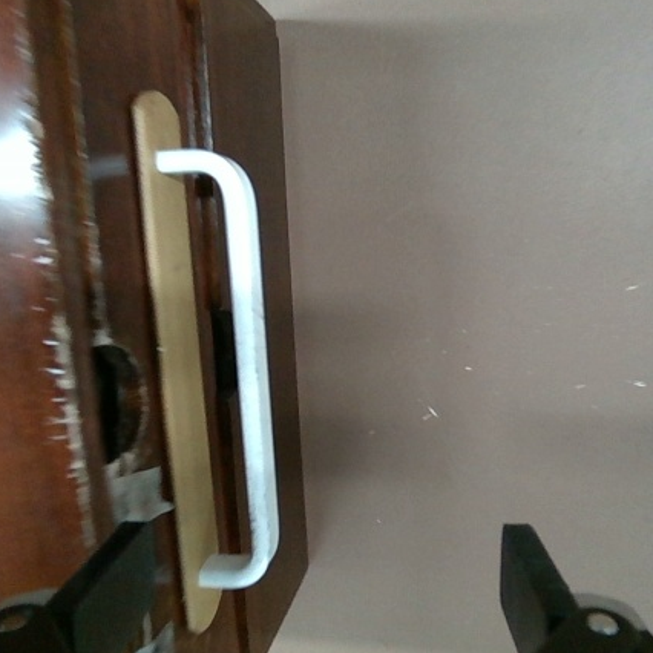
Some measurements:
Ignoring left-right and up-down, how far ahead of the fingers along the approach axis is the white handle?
5.8 centimeters

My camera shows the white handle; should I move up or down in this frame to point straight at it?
Down

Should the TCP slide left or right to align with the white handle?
Left

